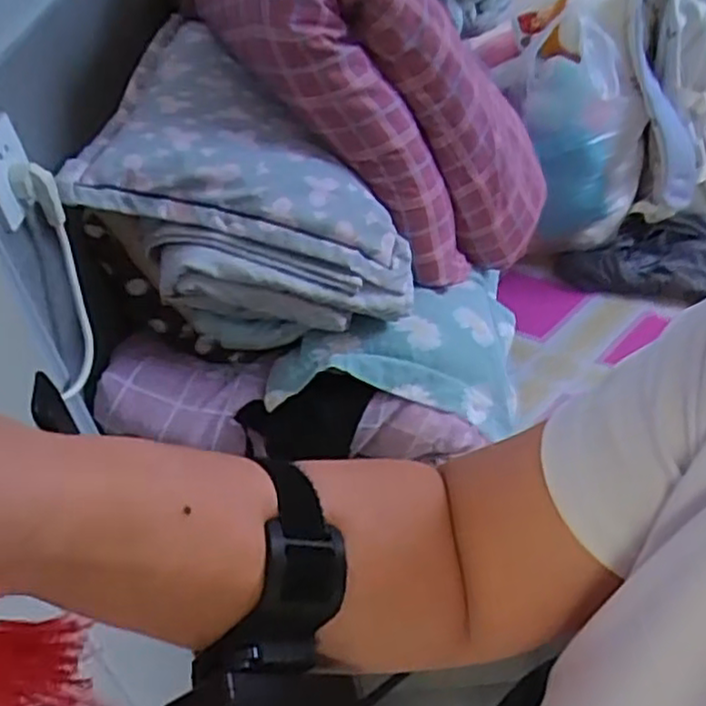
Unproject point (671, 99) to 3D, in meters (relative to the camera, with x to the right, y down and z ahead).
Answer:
(0.511, -0.406, 1.139)

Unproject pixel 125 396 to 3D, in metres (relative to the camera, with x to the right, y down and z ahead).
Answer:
(-0.257, 0.049, 0.828)

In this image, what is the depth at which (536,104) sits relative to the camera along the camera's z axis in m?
1.079

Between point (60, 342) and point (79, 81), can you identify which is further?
point (79, 81)

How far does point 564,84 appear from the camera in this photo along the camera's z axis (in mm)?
1083

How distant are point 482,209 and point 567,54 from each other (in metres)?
0.336

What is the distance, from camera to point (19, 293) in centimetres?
70.4

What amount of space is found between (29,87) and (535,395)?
90.5cm

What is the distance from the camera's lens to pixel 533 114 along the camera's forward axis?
3.537ft

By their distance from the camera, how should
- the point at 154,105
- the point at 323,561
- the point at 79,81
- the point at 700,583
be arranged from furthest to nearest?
1. the point at 79,81
2. the point at 154,105
3. the point at 323,561
4. the point at 700,583

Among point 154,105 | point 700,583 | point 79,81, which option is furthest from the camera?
point 79,81

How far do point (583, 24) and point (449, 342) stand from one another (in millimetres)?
599

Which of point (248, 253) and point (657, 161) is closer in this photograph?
point (248, 253)

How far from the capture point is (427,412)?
85.5 cm

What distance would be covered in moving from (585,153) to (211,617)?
101.6 centimetres

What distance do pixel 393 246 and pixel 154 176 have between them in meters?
0.272

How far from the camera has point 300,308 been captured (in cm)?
82.0

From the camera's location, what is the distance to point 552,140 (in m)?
1.078

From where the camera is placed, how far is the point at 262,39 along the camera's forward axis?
785 millimetres

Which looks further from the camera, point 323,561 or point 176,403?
point 176,403

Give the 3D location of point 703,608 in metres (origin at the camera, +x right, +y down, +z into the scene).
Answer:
(0.109, 0.079, 0.224)

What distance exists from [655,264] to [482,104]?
0.472 m

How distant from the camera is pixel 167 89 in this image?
2.883ft
